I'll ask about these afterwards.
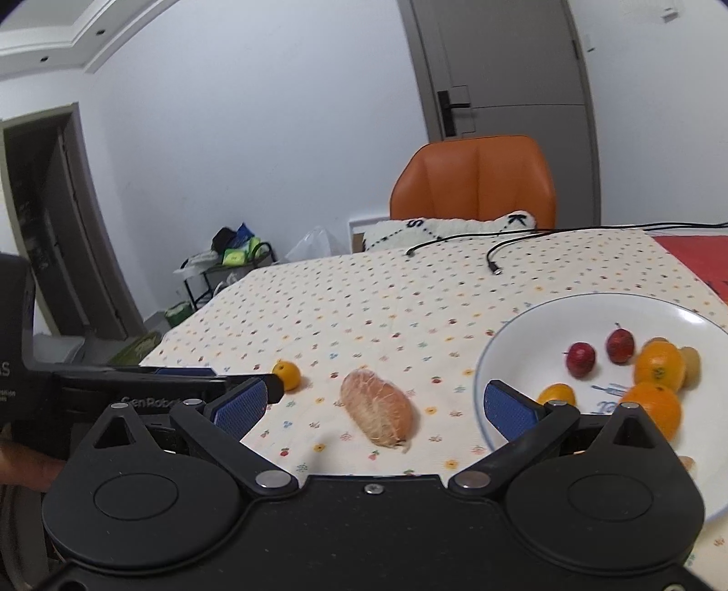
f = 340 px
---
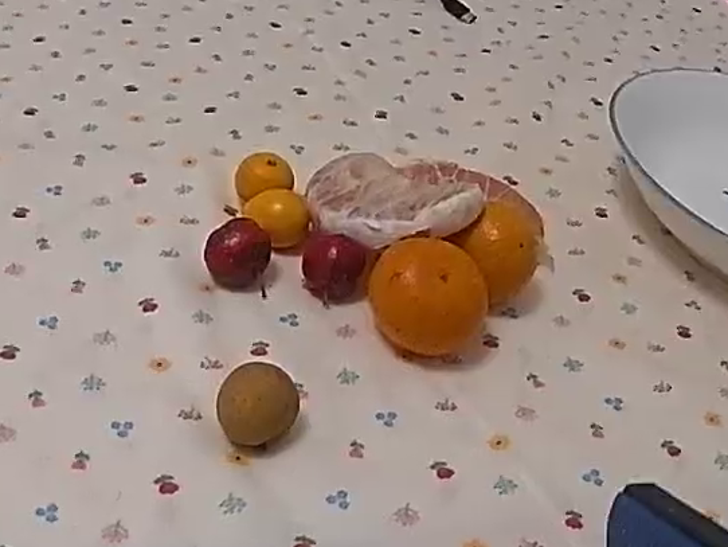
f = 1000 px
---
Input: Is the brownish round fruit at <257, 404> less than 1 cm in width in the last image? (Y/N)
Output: N
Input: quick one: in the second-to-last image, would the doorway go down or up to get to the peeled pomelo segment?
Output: Down
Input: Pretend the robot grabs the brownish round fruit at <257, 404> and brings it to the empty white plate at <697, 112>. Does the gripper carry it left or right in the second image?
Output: Right
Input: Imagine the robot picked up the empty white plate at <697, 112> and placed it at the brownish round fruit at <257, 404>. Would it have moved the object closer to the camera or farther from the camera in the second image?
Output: Closer
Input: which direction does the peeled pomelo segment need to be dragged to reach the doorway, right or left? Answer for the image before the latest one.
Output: Left
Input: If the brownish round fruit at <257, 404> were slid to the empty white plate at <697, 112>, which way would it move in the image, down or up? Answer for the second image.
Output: Up
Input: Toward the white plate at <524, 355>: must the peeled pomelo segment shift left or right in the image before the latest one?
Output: Right
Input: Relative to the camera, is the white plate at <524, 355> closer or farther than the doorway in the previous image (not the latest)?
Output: Closer
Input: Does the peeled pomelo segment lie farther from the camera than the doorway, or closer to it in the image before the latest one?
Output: Closer
